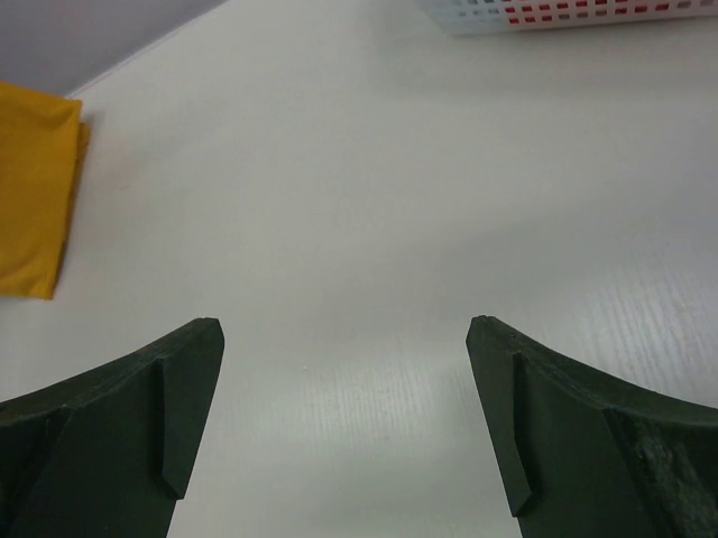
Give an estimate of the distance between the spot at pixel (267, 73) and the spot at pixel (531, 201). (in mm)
279
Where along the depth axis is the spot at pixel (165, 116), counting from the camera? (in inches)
18.3
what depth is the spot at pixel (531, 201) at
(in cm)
27.6
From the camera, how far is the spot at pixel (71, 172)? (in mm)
481
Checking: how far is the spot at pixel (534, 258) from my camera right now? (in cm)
26.5
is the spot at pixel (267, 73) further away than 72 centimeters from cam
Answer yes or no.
no
